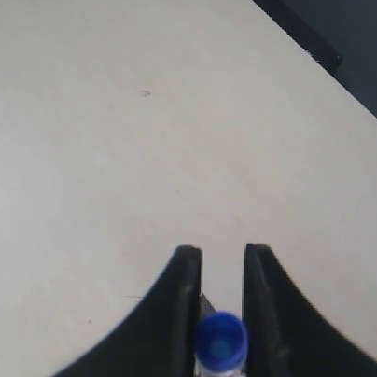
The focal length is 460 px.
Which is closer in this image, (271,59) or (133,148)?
(133,148)

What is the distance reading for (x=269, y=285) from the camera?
95 millimetres

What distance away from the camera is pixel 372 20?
69.1 centimetres

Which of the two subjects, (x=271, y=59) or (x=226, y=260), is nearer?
(x=226, y=260)

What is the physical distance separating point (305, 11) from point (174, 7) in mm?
436

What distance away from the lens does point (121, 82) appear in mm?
387

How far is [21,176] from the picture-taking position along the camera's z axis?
32.2cm

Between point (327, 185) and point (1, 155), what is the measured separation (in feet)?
0.817

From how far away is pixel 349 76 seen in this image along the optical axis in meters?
0.782

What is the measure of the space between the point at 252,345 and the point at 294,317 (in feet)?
0.070

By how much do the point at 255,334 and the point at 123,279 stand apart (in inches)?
8.30

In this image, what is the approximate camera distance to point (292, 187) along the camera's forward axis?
1.207 feet

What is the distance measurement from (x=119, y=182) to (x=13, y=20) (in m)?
0.182

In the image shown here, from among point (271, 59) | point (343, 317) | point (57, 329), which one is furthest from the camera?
point (271, 59)

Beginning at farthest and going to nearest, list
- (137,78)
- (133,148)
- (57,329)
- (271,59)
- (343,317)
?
1. (271,59)
2. (137,78)
3. (133,148)
4. (343,317)
5. (57,329)

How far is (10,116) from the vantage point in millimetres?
346

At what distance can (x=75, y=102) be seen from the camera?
366mm

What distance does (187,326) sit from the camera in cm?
8.3

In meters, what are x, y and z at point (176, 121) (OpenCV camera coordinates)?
(-0.010, -0.055, 0.377)

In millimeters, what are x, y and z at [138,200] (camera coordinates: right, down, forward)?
(-35, 9, 330)

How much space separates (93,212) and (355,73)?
60.9cm

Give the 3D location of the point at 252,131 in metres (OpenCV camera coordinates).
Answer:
(0.055, -0.048, 0.390)

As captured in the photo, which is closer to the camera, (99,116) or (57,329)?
(57,329)
